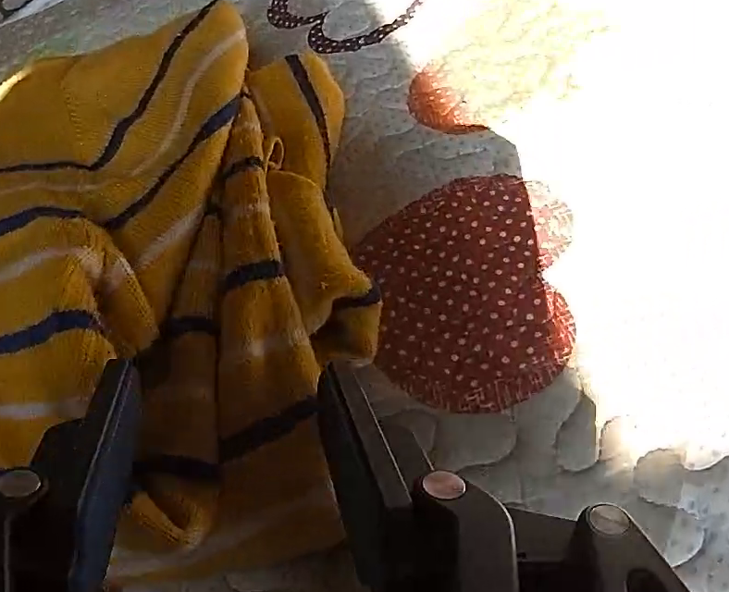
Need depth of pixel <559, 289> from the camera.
Maybe 18.1 centimetres.
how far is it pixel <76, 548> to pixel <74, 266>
About 9.7 centimetres, straight-line.
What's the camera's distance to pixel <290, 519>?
The camera is 14.1 centimetres from pixel <290, 519>.
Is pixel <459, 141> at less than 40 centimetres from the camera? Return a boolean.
True
